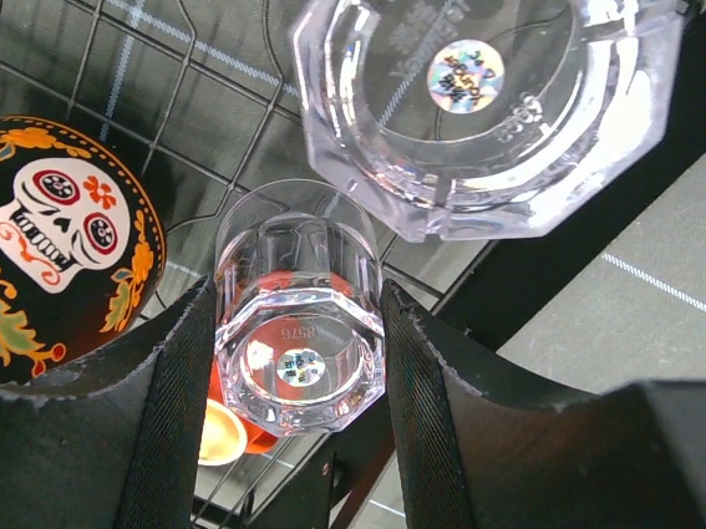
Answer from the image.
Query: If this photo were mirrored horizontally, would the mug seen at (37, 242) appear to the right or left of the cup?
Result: Right.
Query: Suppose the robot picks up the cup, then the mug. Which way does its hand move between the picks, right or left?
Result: Left.
